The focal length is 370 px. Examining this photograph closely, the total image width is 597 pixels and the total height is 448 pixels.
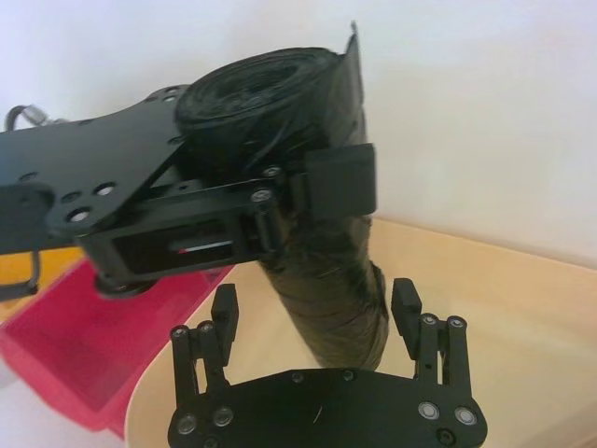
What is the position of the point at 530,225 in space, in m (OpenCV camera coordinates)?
(0.167, 0.001, 0.263)

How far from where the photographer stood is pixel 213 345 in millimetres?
141

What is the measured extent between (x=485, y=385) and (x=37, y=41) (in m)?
0.629

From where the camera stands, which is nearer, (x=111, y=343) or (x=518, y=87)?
(x=518, y=87)

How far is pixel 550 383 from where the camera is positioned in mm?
260

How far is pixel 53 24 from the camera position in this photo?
429 millimetres

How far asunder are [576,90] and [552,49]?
26 millimetres

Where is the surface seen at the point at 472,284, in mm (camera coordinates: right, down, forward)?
(145, 51, 307)

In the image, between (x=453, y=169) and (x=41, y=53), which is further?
(x=41, y=53)

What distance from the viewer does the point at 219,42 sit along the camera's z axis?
1.033 feet

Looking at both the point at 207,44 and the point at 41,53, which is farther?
the point at 41,53

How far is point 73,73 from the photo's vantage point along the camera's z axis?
0.477m

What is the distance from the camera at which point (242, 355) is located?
344 millimetres

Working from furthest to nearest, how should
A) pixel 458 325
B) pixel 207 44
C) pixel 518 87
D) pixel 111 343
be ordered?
1. pixel 111 343
2. pixel 207 44
3. pixel 518 87
4. pixel 458 325

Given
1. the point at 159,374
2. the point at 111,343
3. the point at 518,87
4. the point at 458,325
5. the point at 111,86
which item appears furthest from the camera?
the point at 111,86

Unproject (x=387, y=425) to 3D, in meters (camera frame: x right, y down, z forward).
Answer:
(0.023, 0.054, 0.097)

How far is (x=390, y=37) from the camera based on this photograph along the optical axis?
23.0 cm

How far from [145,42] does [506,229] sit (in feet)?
1.228

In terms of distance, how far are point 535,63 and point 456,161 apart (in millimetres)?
81

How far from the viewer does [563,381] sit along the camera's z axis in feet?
0.849

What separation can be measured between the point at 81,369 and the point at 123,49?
13.36 inches

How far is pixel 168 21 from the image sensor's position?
33.1 centimetres

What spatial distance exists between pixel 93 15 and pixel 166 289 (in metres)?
0.306
